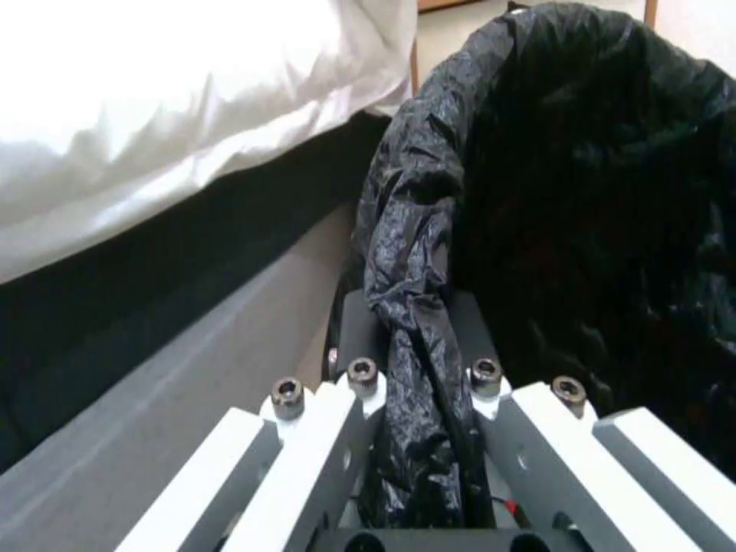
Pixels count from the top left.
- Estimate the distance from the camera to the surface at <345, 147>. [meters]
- about 0.698 meters
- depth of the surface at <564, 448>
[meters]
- about 0.070 meters
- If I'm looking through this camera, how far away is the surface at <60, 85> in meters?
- about 0.253 meters
